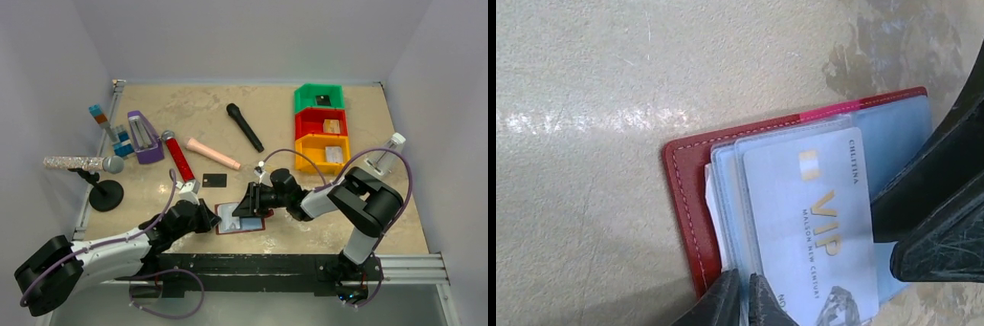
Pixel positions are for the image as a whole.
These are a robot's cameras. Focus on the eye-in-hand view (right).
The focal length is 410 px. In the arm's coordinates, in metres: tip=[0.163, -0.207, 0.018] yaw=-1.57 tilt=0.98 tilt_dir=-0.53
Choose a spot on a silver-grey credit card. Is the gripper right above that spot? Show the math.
Silver-grey credit card: pixel (815, 237)
Going straight down, the gripper lands at: (730, 278)
Offset right in the image ~ 0.031 m
Offset up in the image ~ 0.015 m
Image right, in the arm's axes = (cos(yaw), sin(yaw)) = (cos(-1.57), sin(-1.57)) = (0.001, -1.000)
Image up, in the arm's axes = (-sin(yaw), cos(yaw)) = (1.000, 0.001)
Move = offset right * image right + offset up * image up = 0.031 * (0.001, -1.000) + 0.015 * (1.000, 0.001) = (0.015, -0.031) m
Goal = tip + move = (0.163, -0.207) + (0.015, -0.031) = (0.178, -0.238) m
Length of the move = sqrt(0.015**2 + (-0.031)**2) = 0.034 m
Lined up (within 0.02 m)? 0.034 >= 0.02, so no
